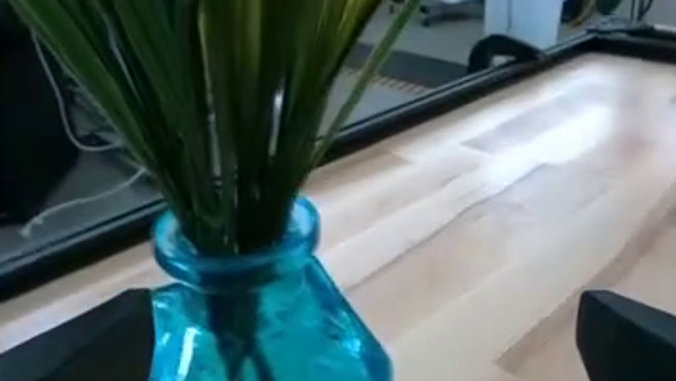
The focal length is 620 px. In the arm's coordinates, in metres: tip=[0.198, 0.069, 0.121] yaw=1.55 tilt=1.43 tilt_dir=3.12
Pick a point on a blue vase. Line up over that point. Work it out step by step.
Blue vase: at (267, 374)
Where the gripper would land: below the image
Gap right in the image: about -0.023 m
Gap up in the image: about 0.033 m
Image right, in the arm's axes = (cos(yaw), sin(yaw)) = (cos(1.55), sin(1.55)) = (0.021, 1.000)
Image up, in the arm's axes = (-sin(yaw), cos(yaw)) = (-1.000, 0.021)
Move = gap right * image right + gap up * image up = -0.023 * (0.021, 1.000) + 0.033 * (-1.000, 0.021) = (-0.033, -0.022) m
New position = tip + move = (0.198, 0.069) + (-0.033, -0.022) = (0.165, 0.047) m
Distance to move = sqrt((-0.033)^2 + (-0.022)^2) = 0.040 m
Lined up to begin with (within 0.02 m)? 0.040 >= 0.02, so no
